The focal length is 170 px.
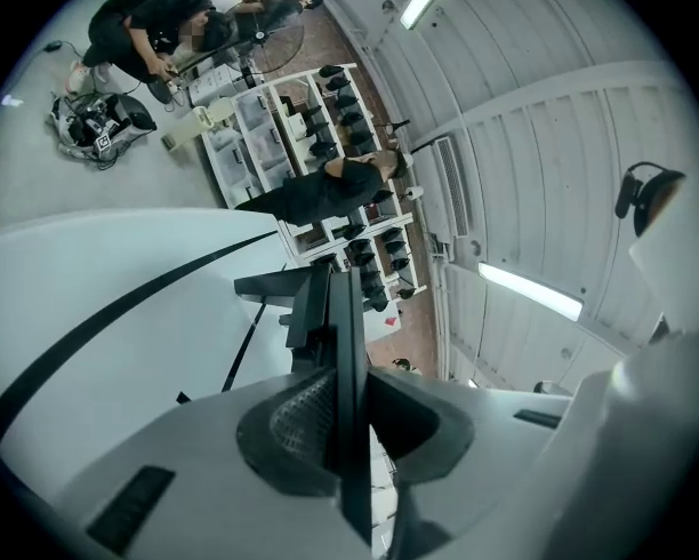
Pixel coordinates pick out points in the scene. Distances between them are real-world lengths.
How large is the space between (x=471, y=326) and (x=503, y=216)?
2301 mm

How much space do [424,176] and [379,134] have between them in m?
0.908

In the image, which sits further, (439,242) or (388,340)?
(388,340)

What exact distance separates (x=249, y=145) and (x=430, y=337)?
4892 mm

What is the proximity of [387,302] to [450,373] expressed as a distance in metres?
4.038

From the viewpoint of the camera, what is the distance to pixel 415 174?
2472mm

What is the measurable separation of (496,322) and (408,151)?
3.174 metres

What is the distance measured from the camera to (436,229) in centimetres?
258.3

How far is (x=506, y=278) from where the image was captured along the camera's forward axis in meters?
1.541

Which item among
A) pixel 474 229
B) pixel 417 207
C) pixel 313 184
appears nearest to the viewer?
pixel 313 184

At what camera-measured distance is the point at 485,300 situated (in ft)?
8.060

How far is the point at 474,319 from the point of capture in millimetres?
2894

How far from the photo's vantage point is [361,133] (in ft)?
5.351

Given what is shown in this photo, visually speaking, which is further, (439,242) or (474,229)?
(439,242)

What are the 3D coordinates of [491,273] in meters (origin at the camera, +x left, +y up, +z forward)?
(-1.700, 0.076, 1.738)

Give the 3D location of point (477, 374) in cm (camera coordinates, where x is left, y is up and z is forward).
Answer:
(-280.8, -206.1, 300.5)

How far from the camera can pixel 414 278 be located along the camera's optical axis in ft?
7.920

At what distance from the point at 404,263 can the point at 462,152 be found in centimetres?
174.2

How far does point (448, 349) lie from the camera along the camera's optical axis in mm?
3521

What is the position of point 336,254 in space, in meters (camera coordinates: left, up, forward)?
(0.158, 0.309, 2.059)

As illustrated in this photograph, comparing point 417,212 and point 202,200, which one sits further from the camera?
point 417,212

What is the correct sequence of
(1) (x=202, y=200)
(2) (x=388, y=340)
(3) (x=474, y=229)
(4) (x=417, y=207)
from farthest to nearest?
(2) (x=388, y=340), (4) (x=417, y=207), (3) (x=474, y=229), (1) (x=202, y=200)

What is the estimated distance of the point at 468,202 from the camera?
2093 mm
